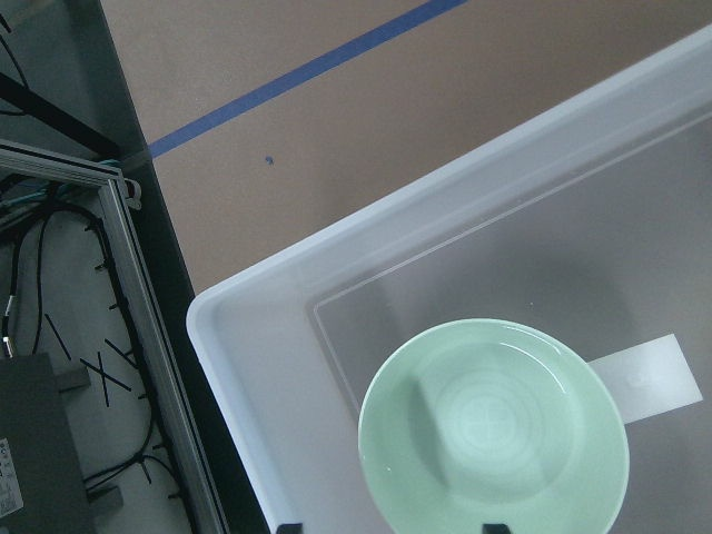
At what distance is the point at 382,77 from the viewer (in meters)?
0.298

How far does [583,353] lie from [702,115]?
0.131 m

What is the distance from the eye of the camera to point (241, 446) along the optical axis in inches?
8.22

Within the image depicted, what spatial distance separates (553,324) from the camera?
0.272 m

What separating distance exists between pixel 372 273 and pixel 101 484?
1.196 meters

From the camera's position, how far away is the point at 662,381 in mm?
258

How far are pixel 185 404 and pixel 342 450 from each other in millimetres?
974

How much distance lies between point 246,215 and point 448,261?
0.129 meters

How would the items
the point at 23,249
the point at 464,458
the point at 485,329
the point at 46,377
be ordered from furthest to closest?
the point at 23,249, the point at 46,377, the point at 464,458, the point at 485,329

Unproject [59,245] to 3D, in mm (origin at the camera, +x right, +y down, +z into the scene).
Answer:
(-708, -59, 1232)

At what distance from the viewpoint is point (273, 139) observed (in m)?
0.318

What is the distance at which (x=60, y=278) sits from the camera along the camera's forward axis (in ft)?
4.044

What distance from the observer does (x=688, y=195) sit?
0.255 m

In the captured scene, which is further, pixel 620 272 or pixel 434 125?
pixel 434 125

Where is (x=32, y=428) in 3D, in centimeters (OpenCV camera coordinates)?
(-67.1, 33.0, 106.9)

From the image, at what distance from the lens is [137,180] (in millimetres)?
1286

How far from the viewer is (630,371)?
0.263 m

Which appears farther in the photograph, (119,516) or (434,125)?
(119,516)

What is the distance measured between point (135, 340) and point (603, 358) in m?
1.115

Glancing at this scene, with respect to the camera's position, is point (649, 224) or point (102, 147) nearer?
point (649, 224)

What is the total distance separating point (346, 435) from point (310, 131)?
18.1cm

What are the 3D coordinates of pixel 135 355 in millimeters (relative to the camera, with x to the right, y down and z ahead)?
(-504, 194, 1178)

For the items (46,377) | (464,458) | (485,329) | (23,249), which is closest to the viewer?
(485,329)
